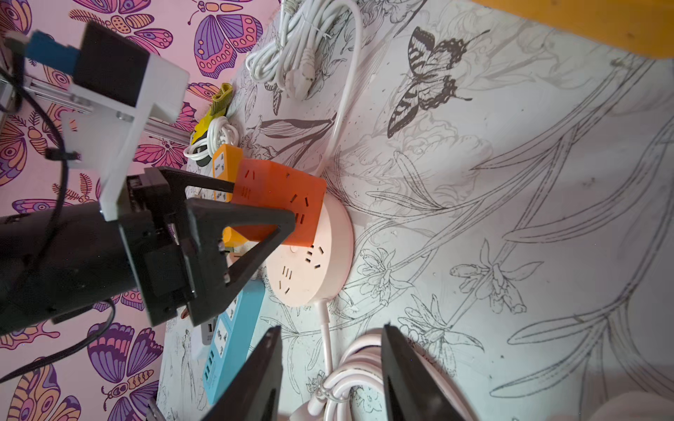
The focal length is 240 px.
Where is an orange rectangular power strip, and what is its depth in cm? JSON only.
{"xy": [270, 185], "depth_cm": 17.8}
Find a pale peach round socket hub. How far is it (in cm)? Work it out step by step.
Position in the image: (307, 272)
Edge pixels: (280, 300), (350, 222)
Apparent size = sqrt((350 - 280)**2 + (300 - 222)**2) = 105 px
Actual size ~ 10.1 cm
Distance from the camera = focal length * actual size / apparent size = 240 * 10.1 / 105 = 23.1 cm
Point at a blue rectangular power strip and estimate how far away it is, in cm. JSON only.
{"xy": [232, 335], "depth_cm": 30.2}
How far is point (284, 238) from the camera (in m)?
0.178
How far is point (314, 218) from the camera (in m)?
0.210
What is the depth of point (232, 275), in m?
0.156
